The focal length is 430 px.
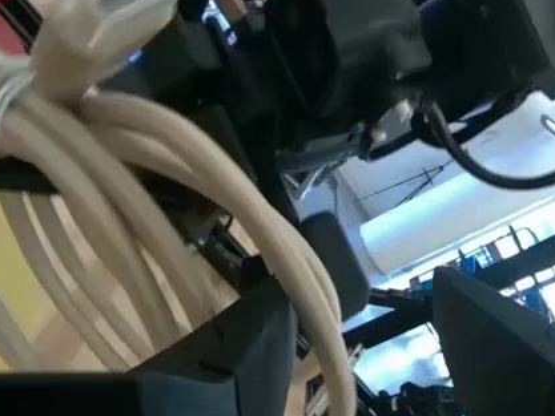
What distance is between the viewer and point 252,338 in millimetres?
68

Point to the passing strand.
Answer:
(306, 283)

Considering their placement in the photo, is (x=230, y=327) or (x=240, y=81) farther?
(x=240, y=81)

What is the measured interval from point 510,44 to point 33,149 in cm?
16.3

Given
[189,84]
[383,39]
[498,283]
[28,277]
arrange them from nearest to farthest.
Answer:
[383,39], [189,84], [28,277], [498,283]

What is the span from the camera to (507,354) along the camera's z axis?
0.216 ft

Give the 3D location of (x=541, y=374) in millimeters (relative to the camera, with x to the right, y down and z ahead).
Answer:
(38, 24, 57)

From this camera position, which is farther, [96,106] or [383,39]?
[383,39]

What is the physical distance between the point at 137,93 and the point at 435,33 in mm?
125

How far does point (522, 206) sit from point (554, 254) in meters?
4.610

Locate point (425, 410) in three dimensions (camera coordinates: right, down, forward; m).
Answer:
(0.286, 0.392, 0.797)

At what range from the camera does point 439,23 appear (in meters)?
0.178

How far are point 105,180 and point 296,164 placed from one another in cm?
9.9

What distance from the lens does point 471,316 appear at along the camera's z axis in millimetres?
79

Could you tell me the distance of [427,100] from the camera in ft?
0.636

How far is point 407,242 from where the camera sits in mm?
5027

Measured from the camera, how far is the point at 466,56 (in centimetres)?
17.4

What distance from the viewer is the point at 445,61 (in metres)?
0.182

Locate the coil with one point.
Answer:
(100,223)
